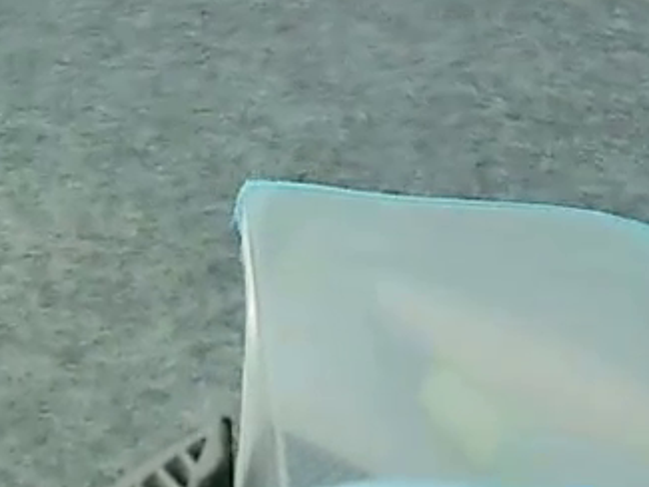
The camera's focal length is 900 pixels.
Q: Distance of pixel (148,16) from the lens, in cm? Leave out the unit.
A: 36.9
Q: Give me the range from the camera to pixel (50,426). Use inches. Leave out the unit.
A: 8.9
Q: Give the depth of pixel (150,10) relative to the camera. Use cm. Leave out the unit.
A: 37.2
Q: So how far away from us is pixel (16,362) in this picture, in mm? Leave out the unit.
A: 241
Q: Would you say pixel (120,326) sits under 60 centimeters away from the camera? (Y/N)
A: Y.
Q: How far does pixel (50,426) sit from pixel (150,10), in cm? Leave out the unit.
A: 20.2
